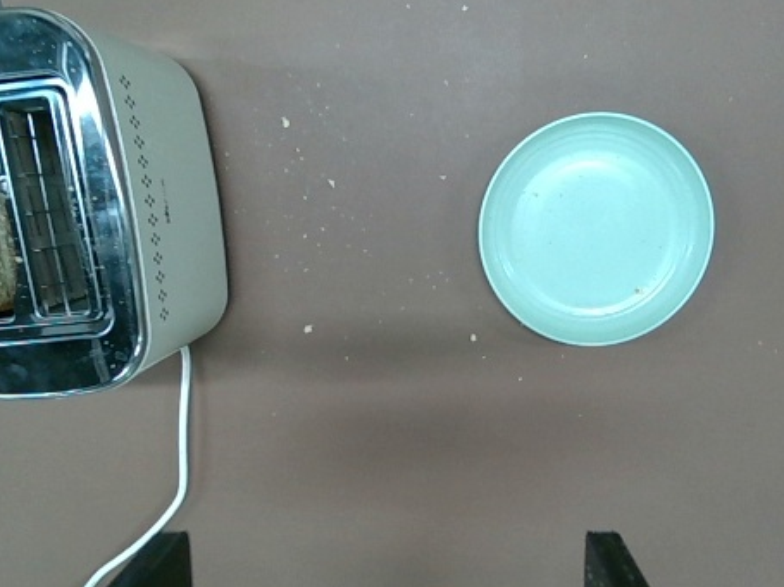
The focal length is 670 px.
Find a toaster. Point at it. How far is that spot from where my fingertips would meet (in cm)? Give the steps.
Where the fingertips would meet: pixel (390, 545), depth ≈ 16.4 cm
Toaster: pixel (161, 202), depth ≈ 46.6 cm
Ahead = object depth - fingertip depth = 46.6 - 16.4 = 30.2 cm
Right of the fingertips ≈ -18.0 cm
Down from the fingertips ≈ -12.6 cm
Total distance = sqrt(ahead^2 + right^2 + down^2) = sqrt(30.2^2 + (-18.0)^2 + (-12.6)^2) = 37.3 cm
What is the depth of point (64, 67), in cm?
40.5
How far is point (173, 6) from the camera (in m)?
0.569
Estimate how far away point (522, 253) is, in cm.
58.6
